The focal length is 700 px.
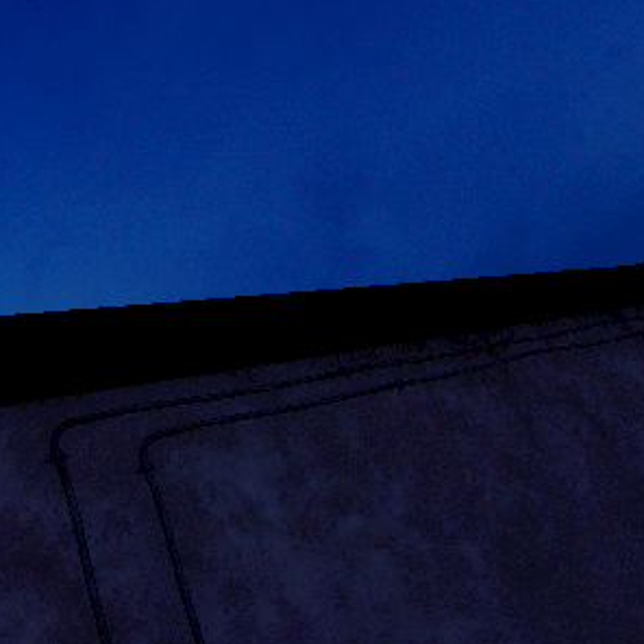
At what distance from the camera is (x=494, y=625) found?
2546 mm

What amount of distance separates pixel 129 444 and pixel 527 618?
162cm

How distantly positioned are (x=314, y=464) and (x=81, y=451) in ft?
2.55

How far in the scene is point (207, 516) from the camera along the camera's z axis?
2.33 m

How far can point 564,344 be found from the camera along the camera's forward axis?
12.0 ft

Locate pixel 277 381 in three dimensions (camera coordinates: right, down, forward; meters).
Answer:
(-0.15, 0.24, 2.73)

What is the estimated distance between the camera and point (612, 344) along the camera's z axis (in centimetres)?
388

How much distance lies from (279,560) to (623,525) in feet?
5.77

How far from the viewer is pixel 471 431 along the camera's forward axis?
9.91 ft

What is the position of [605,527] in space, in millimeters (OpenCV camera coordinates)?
(1332, 980, 3064)

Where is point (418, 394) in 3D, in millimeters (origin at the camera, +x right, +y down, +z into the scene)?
(437, 334, 3006)

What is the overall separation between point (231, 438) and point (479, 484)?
3.54ft

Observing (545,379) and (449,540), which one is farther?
(545,379)

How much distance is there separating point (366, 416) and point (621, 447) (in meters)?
1.52

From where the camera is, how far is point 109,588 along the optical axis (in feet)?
6.92

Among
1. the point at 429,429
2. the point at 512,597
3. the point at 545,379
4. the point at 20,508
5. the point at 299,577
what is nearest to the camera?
the point at 20,508

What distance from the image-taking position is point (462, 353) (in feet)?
10.6

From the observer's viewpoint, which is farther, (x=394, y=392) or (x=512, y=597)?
(x=394, y=392)

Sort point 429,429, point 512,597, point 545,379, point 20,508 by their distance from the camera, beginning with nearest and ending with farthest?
point 20,508 → point 512,597 → point 429,429 → point 545,379

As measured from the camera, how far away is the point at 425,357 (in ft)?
10.2

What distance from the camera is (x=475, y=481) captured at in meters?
2.88

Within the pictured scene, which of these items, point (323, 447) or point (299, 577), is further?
point (323, 447)

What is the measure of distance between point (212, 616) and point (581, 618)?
60.6 inches
